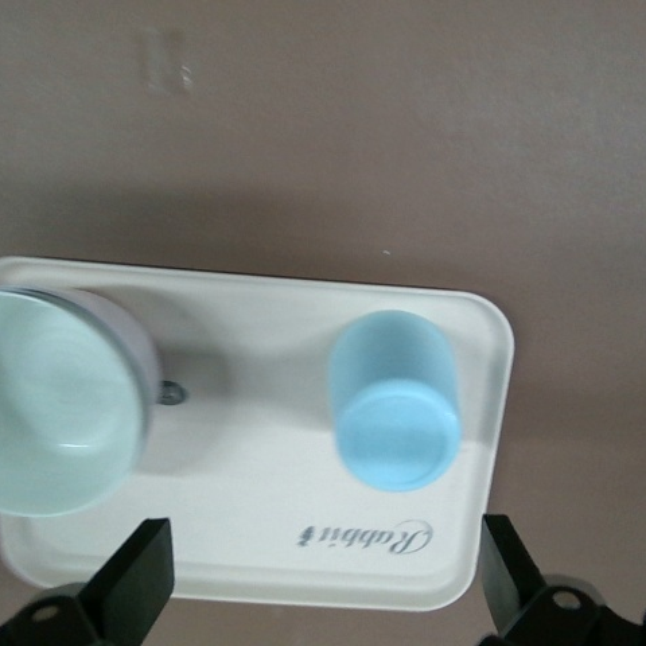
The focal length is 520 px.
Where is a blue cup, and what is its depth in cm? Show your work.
Position in the image: (392, 370)
Opposite edges: (332, 406), (456, 395)
Span in the image = √((456 - 332)² + (406 - 395)²) = 124 px
Actual span ≈ 5.8 cm
Distance = focal length · actual span / span in the image = 520 · 5.8 / 124 = 24.3 cm
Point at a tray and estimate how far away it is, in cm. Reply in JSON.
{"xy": [275, 525], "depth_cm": 34.3}
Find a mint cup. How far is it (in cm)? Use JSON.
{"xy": [45, 376], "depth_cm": 29.4}
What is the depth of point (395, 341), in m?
0.27
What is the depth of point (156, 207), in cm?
28.4
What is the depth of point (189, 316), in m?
0.30
